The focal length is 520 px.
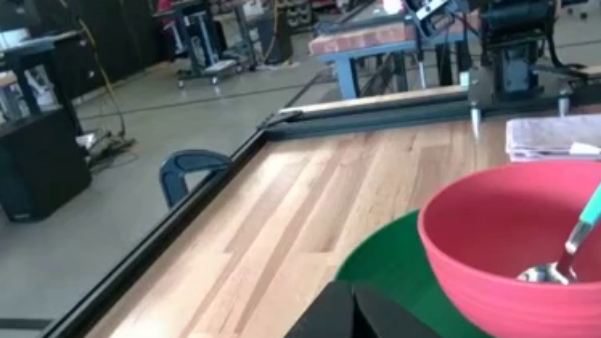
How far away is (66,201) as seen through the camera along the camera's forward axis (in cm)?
361.8

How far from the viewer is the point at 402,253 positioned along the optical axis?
0.38m

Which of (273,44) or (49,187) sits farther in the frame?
(273,44)

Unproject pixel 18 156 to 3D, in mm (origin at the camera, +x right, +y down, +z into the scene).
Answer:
(-1774, -70, 3318)

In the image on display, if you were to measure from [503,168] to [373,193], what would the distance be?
8.62 inches

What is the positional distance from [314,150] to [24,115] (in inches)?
143.43

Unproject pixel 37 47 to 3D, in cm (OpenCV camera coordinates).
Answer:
(-194.2, -88.9, 397.2)

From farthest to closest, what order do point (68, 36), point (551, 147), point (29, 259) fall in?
point (68, 36) → point (29, 259) → point (551, 147)

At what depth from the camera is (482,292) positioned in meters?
0.25

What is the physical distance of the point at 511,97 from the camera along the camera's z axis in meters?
0.68

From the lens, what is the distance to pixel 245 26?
565.3 cm

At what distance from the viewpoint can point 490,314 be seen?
0.26m

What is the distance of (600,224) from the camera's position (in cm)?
32.5

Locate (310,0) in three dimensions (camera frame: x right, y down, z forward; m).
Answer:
(0.114, -1.726, 5.576)

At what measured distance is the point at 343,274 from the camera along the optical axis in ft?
1.12

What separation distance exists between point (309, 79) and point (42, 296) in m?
3.25

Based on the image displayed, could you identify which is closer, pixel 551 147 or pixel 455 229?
pixel 455 229

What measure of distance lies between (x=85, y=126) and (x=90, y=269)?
2710mm

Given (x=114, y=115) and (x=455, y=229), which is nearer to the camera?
(x=455, y=229)

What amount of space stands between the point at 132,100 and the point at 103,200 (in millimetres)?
2310

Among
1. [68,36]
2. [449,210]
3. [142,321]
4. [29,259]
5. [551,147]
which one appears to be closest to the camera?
[449,210]

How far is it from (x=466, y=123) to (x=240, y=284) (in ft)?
1.31

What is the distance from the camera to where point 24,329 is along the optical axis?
2.28 meters
